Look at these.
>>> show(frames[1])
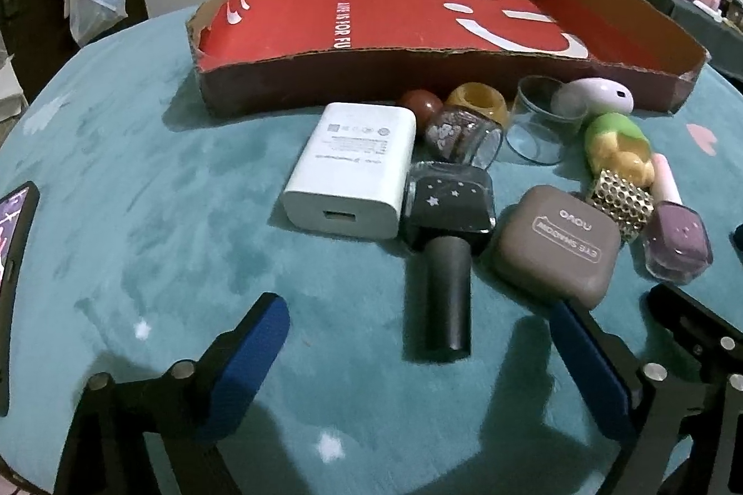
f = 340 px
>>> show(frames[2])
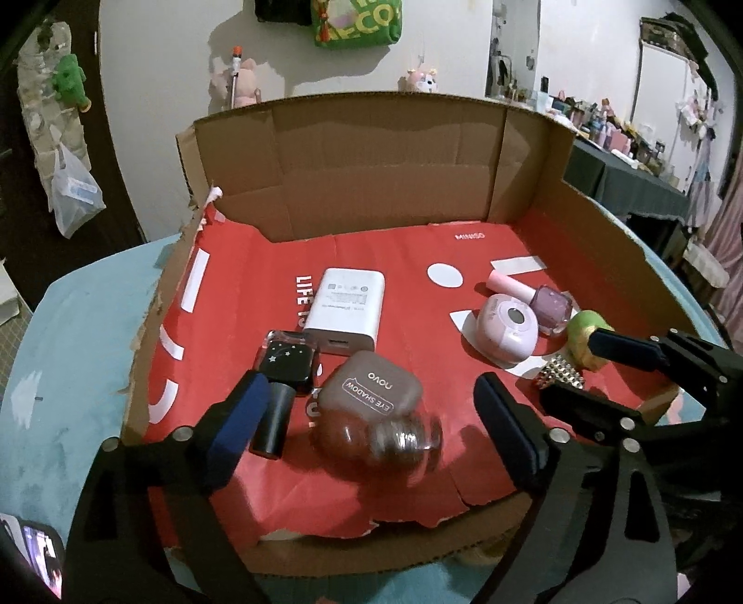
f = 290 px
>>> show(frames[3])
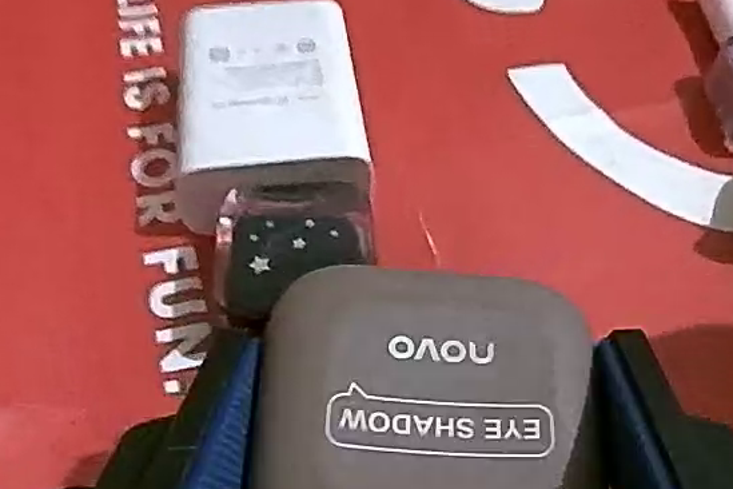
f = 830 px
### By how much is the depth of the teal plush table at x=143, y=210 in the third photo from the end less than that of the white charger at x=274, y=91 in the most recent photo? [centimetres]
6 cm

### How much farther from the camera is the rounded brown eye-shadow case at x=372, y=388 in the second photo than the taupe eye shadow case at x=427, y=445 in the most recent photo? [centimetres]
5 cm

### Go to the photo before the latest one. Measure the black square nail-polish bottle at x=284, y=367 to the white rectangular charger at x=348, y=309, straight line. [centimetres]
5 cm

